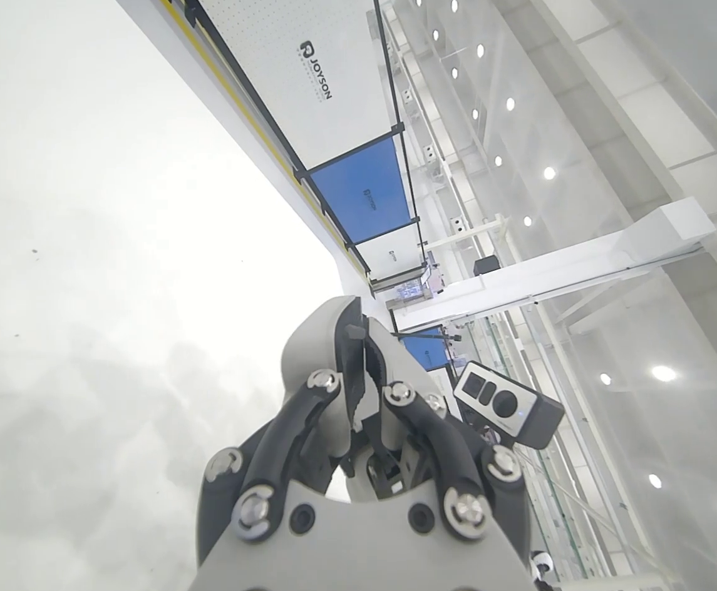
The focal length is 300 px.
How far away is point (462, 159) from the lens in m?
6.00

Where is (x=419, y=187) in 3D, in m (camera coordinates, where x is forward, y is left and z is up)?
(6.146, -1.318, 2.273)

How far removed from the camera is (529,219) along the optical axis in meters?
5.07

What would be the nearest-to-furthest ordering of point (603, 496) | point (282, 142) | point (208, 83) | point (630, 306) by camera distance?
point (208, 83) → point (282, 142) → point (630, 306) → point (603, 496)

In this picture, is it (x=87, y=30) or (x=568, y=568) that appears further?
(x=568, y=568)

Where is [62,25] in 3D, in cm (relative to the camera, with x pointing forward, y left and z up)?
(21.7, 21.8, 19.9)

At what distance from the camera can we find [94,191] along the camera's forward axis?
204 millimetres

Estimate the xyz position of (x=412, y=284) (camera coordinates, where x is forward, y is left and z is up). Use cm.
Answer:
(420.8, -82.3, 14.6)

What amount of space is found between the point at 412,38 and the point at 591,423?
26.778ft

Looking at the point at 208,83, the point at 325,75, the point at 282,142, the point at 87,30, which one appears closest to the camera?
the point at 87,30

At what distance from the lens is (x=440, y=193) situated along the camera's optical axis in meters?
6.09

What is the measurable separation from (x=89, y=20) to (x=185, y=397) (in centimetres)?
31.7

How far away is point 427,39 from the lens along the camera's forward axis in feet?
20.36

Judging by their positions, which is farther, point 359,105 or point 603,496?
point 603,496

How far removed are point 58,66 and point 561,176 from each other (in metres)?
5.34

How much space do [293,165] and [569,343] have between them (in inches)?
209.17

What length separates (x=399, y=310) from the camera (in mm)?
4174

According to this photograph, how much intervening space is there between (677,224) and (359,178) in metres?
2.89

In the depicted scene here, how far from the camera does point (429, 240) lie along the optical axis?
5719 mm

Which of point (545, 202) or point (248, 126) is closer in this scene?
point (248, 126)

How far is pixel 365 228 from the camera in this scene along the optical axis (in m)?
3.14

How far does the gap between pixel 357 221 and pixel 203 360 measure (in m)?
2.91

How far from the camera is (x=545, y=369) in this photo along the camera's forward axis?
5.18m
